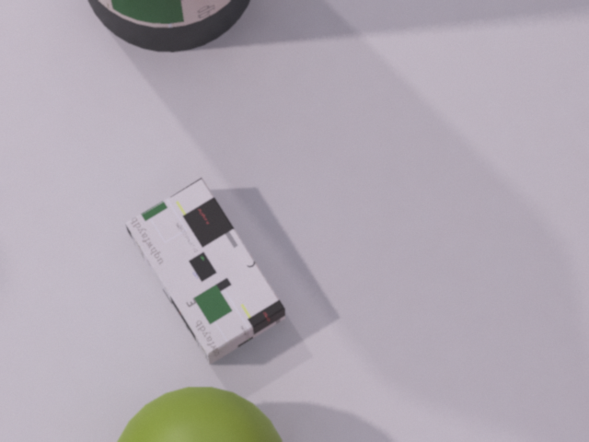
Is the box located at (205,271) out past 30 in from the camera? (yes/no)
=> Yes.
So how far away from us is pixel (524,412) in this picture in inches? Round it.
=> Around 47 in.
Let me know the depth of pixel (240,1). Answer in inches. Round it.
=> Looks like 48 in.
